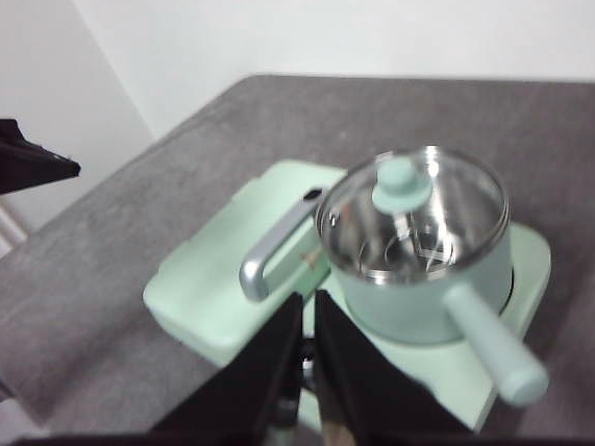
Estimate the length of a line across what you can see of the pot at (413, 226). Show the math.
Actual size ≈ 16.9 cm
Opposite edges: (389, 338), (463, 154)
Size in the image = √((463 − 389)² + (338 − 154)²) = 198 px
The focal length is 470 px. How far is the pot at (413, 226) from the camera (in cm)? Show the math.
Depth = focal length × actual size / size in the image = 470 × 16.9 / 198 = 40.1 cm
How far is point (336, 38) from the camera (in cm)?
93.1
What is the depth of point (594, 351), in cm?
39.8
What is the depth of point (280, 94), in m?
1.004
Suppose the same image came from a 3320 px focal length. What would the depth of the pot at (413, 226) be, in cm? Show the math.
Depth = focal length × actual size / size in the image = 3320 × 16.9 / 198 = 283.4 cm
